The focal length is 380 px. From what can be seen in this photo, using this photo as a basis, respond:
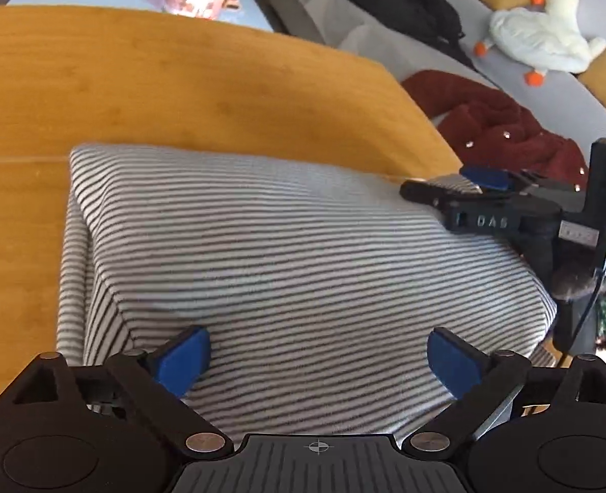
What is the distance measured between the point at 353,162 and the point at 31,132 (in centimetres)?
25.8

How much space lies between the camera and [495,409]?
6.8 centimetres

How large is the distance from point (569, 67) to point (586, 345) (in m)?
1.433

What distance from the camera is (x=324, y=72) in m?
0.426

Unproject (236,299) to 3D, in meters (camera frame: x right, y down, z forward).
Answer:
(-0.025, 0.020, 0.141)

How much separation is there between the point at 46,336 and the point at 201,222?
91 mm

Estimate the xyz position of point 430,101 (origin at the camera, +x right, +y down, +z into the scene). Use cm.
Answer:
(33.4, -38.3, 92.1)

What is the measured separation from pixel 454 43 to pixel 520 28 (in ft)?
1.045

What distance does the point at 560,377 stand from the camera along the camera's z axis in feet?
0.258

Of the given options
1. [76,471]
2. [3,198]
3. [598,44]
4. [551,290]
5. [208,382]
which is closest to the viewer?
[76,471]

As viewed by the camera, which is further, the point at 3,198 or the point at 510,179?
the point at 510,179

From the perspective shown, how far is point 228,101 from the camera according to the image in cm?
30.4

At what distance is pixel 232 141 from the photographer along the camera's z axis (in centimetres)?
27.4

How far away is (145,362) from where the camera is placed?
0.096 m

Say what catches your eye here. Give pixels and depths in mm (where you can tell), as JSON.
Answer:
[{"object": "folded black-and-white striped garment", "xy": [274, 258]}, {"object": "grey sofa", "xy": [544, 95], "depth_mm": 1188}, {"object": "red fleece coat", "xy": [493, 122], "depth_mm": 821}, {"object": "white goose toy", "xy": [540, 35], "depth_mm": 1141}, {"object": "wooden table", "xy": [111, 80], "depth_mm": 258}, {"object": "black bag", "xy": [407, 3], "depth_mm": 1188}]

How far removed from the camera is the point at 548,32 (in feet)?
3.767

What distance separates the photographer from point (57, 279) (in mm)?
158

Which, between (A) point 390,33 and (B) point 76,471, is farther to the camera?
(A) point 390,33
